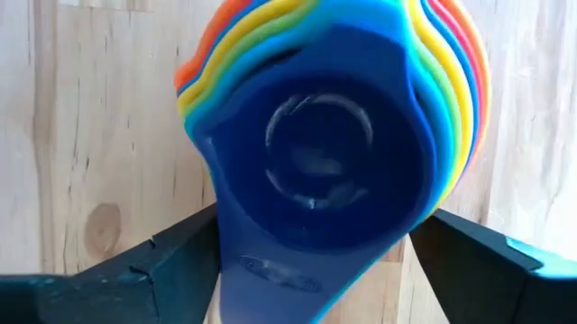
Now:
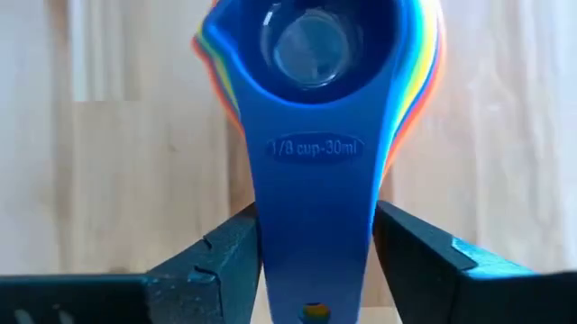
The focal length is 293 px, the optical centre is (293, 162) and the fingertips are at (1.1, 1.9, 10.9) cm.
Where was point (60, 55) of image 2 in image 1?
out of view
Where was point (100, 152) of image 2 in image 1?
[91, 69]
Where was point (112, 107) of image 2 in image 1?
[108, 15]
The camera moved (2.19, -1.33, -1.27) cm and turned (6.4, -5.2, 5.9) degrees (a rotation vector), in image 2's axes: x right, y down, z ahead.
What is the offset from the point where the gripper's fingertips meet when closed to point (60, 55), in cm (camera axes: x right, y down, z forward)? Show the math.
Same point in image 1: out of view, so can't triangulate
Depth by eye ≈ 16.4 cm
Right of the camera ≈ -13.2 cm
Down from the camera ≈ -6.1 cm
From the fingertips = (right, down, depth) - fingertips = (-13.2, -6.1, 16.4) - (1.1, 1.9, 10.9) = (-14.3, -8.0, 5.5) cm
Between the fingers? no
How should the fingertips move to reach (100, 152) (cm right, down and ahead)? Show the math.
Same point in image 1: (91, 69)
Lens distortion: small
Without the rotation = (91, 69) rotated by (-6.4, 5.2, -5.9) degrees = (126, 126)
Disparity in x = 126 - 100 = 26 px
Pixels from centre = 126 - 293 = -167 px
Depth = (focal length * move right - pixels from centre * move ahead) / disparity = (293 * 2.19 - (-167) * (-1.27)) / 26 = (641.67 - 212.09) / 26 = 429.58 / 26 = 16.5 cm
Right of the camera = (x - centre x) * depth / focal length = (100 - 293) * 16.5 / 293 = -10.9 cm
Down from the camera = (y - centre y) * depth / focal length = (152 - 162) * 16.5 / 293 = -0.6 cm
From the fingertips = (right, down, depth) - fingertips = (-10.9, -0.6, 16.5) - (1.1, 1.9, 10.9) = (-12.0, -2.5, 5.6) cm
Between the fingers? no
